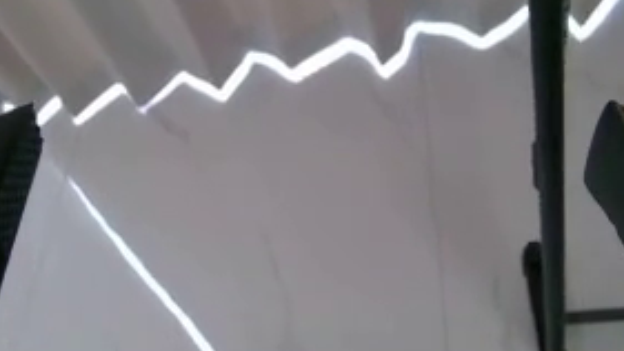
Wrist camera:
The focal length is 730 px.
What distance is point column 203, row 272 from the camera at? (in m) ~1.320 m
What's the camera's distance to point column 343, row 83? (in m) ~1.501 m
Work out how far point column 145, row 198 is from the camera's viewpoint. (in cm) ~144.7 cm
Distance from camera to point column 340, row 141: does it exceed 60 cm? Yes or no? Yes
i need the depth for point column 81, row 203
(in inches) ~58.1 in
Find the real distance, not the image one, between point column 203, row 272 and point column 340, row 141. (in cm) ~36.5 cm
